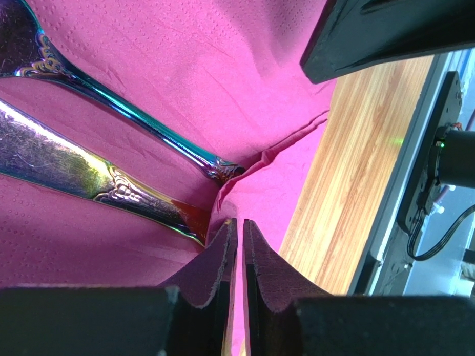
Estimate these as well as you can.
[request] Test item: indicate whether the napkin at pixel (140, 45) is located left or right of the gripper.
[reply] left
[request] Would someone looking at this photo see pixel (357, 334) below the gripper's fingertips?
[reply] yes
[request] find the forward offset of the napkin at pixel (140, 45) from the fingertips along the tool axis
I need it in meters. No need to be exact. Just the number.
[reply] 0.03
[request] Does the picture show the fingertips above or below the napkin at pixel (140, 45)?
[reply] below
